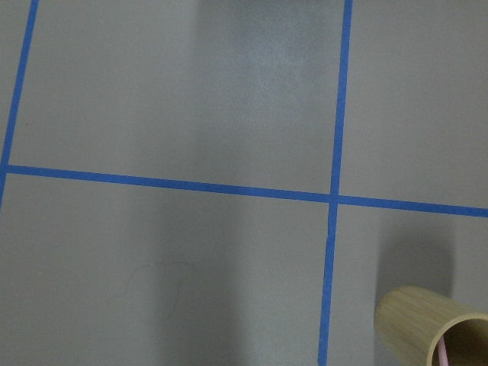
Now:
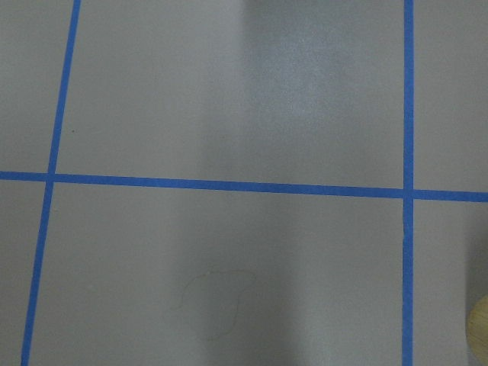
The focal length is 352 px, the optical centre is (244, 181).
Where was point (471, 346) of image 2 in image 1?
[377, 333]
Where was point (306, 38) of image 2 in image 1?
[253, 51]
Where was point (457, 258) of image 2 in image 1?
[371, 257]
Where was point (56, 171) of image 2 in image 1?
[9, 163]
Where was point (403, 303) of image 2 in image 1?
[323, 294]
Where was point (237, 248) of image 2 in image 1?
[180, 241]
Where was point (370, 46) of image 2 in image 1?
[310, 64]
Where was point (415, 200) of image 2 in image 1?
[339, 205]
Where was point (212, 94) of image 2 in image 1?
[163, 97]
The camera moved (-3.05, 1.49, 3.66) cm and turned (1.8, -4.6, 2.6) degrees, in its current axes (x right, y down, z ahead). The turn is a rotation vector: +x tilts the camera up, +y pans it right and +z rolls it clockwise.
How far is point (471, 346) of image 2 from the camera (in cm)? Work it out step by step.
Same point in image 1: (377, 333)
Lens distortion: small
With the camera's turn undone = (377, 333) rotated by (-1.8, 4.6, -2.6) degrees = (420, 345)
Disparity in x = 420 - 471 = -51 px
Pixels from centre = 420 - 244 = 176 px
Depth = (focal length * move right - pixels from centre * move ahead) / disparity = (352 * (-3.05) - 176 * 3.66) / (-51) = (-1073.6 - 644.16) / (-51) = -1717.76 / (-51) = 33.7 cm
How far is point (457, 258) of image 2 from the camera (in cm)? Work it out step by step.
Same point in image 1: (371, 257)
Lens distortion: small
With the camera's turn undone = (371, 257) rotated by (-1.8, 4.6, -2.6) degrees = (409, 265)
Disparity in x = 409 - 457 = -48 px
Pixels from centre = 409 - 244 = 165 px
Depth = (focal length * move right - pixels from centre * move ahead) / disparity = (352 * (-3.05) - 165 * 3.66) / (-48) = (-1073.6 - 603.9) / (-48) = -1677.5 / (-48) = 34.9 cm
